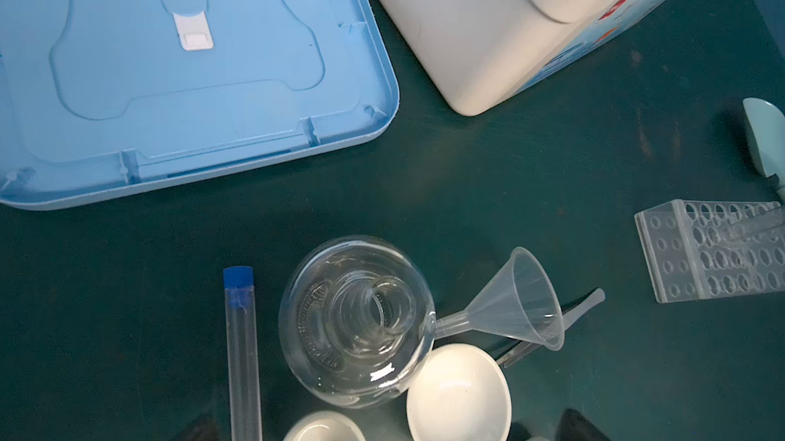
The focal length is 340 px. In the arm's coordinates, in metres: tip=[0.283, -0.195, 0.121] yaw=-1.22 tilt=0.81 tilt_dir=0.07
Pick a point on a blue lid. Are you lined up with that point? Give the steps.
Blue lid: at (153, 43)
Going straight down, the gripper lands at: (345, 390)
Offset right in the picture: about -0.117 m
Offset up in the picture: about 0.183 m
Picture right, in the arm's axes = (cos(yaw), sin(yaw)) = (cos(-1.22), sin(-1.22)) = (0.344, -0.939)
Picture up, in the arm's axes = (-sin(yaw), cos(yaw)) = (0.939, 0.344)
Move = offset right * picture right + offset up * picture up = -0.117 * (0.344, -0.939) + 0.183 * (0.939, 0.344) = (0.132, 0.173) m
Target = tip + move = (0.283, -0.195) + (0.132, 0.173) = (0.415, -0.022) m
Distance to move = sqrt(0.132^2 + 0.173^2) = 0.218 m
Lined up (within 0.02 m)? 0.218 >= 0.02, so no
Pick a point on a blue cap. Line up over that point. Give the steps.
Blue cap: at (236, 275)
Going straight down, the gripper lands at: (345, 390)
Offset right in the picture: about -0.054 m
Offset up in the picture: about 0.052 m
Picture right, in the arm's axes = (cos(yaw), sin(yaw)) = (cos(-1.22), sin(-1.22)) = (0.344, -0.939)
Picture up, in the arm's axes = (-sin(yaw), cos(yaw)) = (0.939, 0.344)
Move = offset right * picture right + offset up * picture up = -0.054 * (0.344, -0.939) + 0.052 * (0.939, 0.344) = (0.030, 0.069) m
Target = tip + move = (0.283, -0.195) + (0.030, 0.069) = (0.313, -0.126) m
Distance to move = sqrt(0.030^2 + 0.069^2) = 0.075 m
Lined up already (within 0.02 m)? 0.075 >= 0.02, so no
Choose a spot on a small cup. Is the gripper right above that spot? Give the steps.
Small cup: at (458, 399)
Going straight down, the gripper lands at: (345, 390)
Offset right in the picture: about 0.073 m
Offset up in the picture: about -0.012 m
Picture right, in the arm's axes = (cos(yaw), sin(yaw)) = (cos(-1.22), sin(-1.22)) = (0.344, -0.939)
Picture up, in the arm's axes = (-sin(yaw), cos(yaw)) = (0.939, 0.344)
Move = offset right * picture right + offset up * picture up = 0.073 * (0.344, -0.939) + (-0.012) * (0.939, 0.344) = (0.014, -0.073) m
Target = tip + move = (0.283, -0.195) + (0.014, -0.073) = (0.297, -0.268) m
Distance to move = sqrt(0.014^2 + (-0.073)^2) = 0.074 m
Lined up (within 0.02 m)? 0.074 >= 0.02, so no
